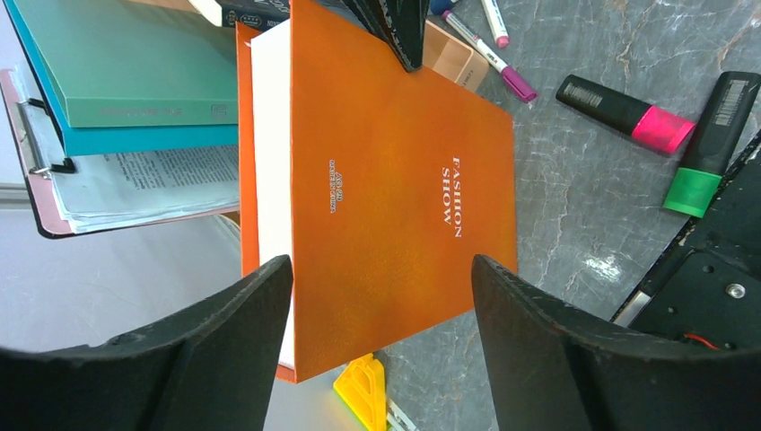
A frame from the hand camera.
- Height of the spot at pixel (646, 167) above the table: 0 inches
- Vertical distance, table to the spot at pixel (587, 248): 0 inches
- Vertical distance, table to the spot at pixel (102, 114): 11 inches
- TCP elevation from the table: 10 inches
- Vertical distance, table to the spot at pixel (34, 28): 12 inches
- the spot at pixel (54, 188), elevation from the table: 12 inches
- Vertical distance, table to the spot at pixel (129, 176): 9 inches
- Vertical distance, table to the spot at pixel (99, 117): 11 inches
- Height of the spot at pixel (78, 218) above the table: 11 inches
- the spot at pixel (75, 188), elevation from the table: 11 inches
